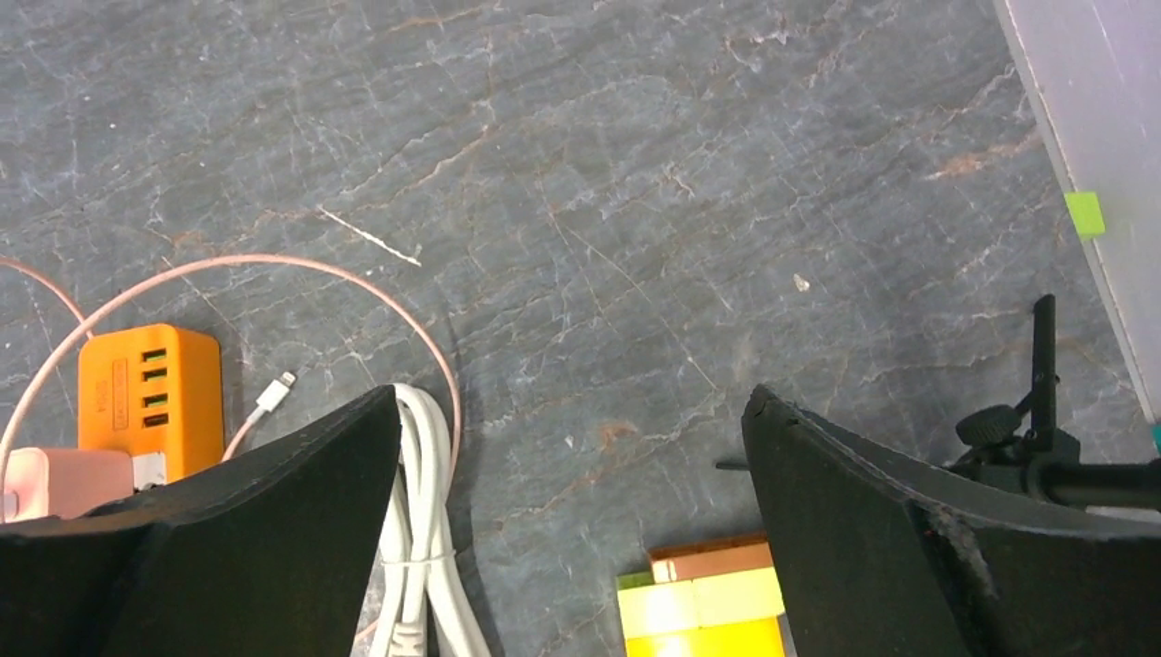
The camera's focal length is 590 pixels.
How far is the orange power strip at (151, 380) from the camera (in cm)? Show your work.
Actual span ~ 6.0 cm
Endpoints: (151, 326), (151, 453)
Span in the image = 453 - 326 = 127 px
Depth = focal length * actual span / span in the image = 590 * 6.0 / 127 = 27.9 cm
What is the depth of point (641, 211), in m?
0.32
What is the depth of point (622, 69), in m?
0.34
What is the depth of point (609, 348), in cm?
30.3
